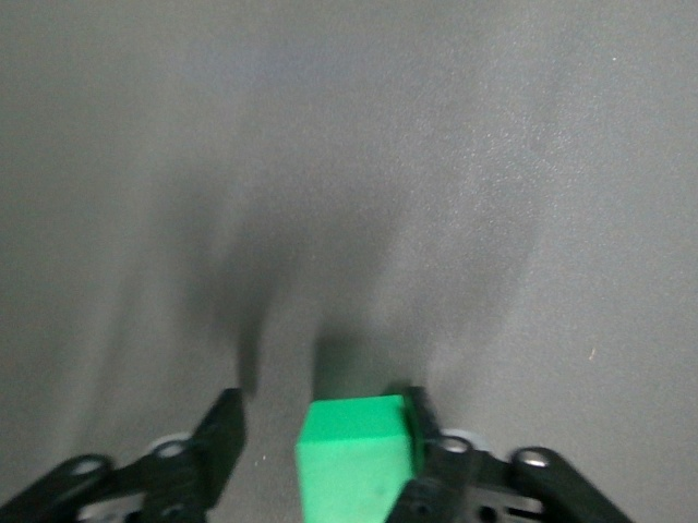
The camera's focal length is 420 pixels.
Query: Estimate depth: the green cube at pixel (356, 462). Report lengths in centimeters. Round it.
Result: 12
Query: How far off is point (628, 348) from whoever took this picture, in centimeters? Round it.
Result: 16
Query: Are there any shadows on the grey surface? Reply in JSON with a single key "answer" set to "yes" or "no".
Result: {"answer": "yes"}
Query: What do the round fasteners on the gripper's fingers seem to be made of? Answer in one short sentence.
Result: They seem to be made of shiny metal.
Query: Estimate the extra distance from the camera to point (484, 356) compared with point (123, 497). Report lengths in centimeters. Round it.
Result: 6
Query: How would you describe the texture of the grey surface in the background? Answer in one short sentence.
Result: It has a fine, slightly grainy texture.
